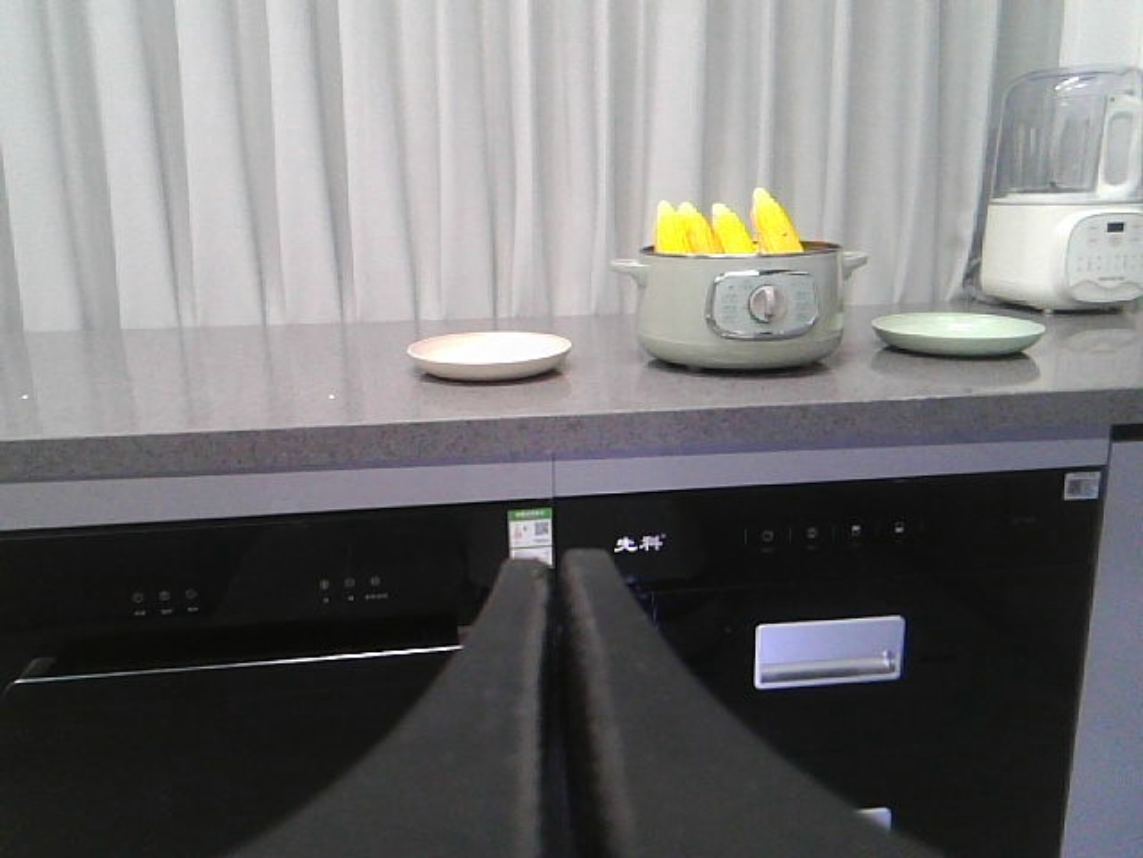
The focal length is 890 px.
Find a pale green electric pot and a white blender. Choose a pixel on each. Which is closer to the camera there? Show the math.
Pale green electric pot: pixel (742, 310), depth ≈ 95.0 cm
White blender: pixel (1088, 188), depth ≈ 137.1 cm
Comparison: 95.0 < 137.1
Closer: pale green electric pot
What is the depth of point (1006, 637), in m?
0.976
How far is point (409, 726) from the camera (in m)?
0.079
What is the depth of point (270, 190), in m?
1.412
